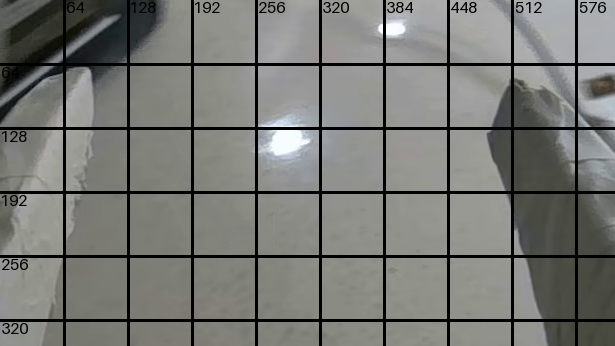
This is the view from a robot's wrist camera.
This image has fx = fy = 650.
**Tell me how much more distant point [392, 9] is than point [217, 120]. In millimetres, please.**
112

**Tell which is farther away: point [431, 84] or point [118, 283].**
point [431, 84]

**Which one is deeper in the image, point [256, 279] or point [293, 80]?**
point [293, 80]

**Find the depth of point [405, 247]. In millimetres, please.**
408

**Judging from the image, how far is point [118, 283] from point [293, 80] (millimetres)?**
190

